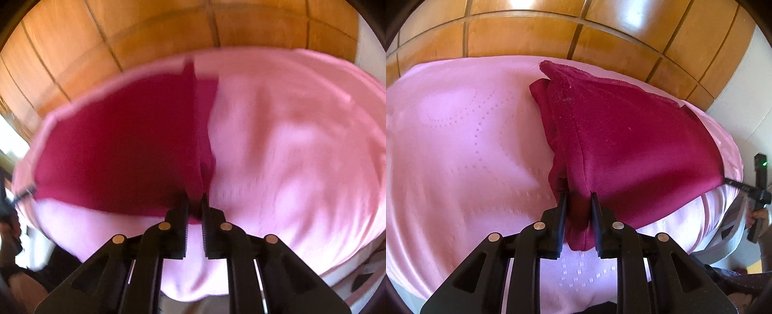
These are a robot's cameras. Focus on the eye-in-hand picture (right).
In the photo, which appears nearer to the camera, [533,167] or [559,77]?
[533,167]

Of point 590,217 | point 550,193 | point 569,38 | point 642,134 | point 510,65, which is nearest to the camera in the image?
point 590,217

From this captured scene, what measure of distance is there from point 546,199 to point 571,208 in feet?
0.10

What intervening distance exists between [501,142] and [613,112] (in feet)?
0.43

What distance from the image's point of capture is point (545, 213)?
88mm

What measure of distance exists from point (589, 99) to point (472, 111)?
6.29 inches

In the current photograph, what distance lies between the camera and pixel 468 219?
9.2 centimetres

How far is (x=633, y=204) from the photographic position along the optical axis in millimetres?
124

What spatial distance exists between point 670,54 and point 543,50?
55.7cm

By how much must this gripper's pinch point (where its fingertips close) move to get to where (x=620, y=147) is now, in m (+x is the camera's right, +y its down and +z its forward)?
(0.040, -0.048, 0.011)

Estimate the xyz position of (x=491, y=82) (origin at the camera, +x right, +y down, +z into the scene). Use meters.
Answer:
(-0.164, -0.144, 0.208)

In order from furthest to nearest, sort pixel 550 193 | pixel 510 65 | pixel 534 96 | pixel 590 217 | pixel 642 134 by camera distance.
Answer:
pixel 510 65
pixel 534 96
pixel 642 134
pixel 550 193
pixel 590 217

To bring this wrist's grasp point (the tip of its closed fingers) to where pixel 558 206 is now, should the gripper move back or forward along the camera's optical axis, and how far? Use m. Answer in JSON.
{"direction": "back", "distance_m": 0.036}

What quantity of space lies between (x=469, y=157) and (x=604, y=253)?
0.15 metres

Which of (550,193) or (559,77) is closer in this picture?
(550,193)

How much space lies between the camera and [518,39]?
13.28 inches

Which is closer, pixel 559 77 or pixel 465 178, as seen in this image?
pixel 465 178

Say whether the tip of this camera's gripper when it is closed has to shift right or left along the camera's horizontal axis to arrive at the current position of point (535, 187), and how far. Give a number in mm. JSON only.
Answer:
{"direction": "left", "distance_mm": 40}

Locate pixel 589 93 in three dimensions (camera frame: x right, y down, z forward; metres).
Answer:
(0.013, -0.087, 0.178)

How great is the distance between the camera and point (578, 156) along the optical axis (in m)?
0.12

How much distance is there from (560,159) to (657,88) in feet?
2.21

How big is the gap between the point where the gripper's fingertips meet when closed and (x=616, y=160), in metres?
0.05

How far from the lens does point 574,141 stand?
12.0cm

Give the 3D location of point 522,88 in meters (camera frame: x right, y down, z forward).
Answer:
(-0.096, -0.120, 0.213)

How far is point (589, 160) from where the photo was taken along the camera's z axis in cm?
12.1

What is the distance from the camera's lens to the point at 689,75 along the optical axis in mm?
556

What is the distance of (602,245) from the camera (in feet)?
0.21
